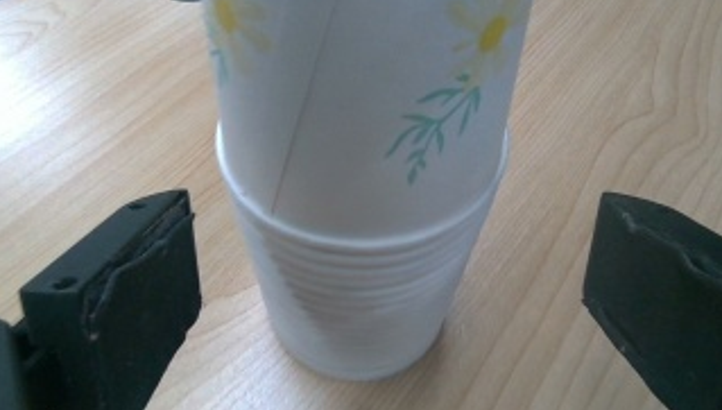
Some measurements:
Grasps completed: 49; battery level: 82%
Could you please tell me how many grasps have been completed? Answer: Certainly, 49 grasps have been completed.
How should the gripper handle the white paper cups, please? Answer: Please grip them gently from the sides so that they don't get crushed.
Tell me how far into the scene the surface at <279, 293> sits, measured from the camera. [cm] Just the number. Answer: 13.7
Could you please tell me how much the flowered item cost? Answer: Sorry, I can't tell from a photo.
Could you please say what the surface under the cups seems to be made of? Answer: Wood, or a wood-look laminate.
